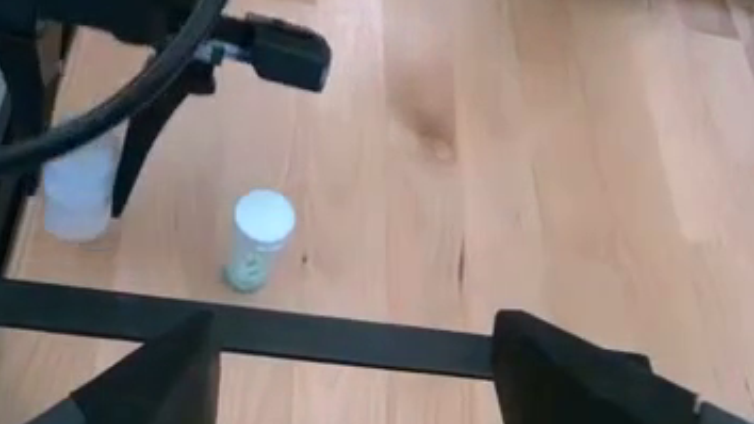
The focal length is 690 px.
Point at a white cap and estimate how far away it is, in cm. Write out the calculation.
Pixel: (267, 218)
Edges: (237, 203), (291, 229)
Apparent span = sqrt((291 - 237)^2 + (229 - 203)^2) = 60 px
Actual span ≈ 2.6 cm
Distance = focal length * actual span / apparent span = 690 * 2.6 / 60 = 29.9 cm
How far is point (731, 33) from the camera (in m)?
0.523
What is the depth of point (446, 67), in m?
0.455
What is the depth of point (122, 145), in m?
0.296
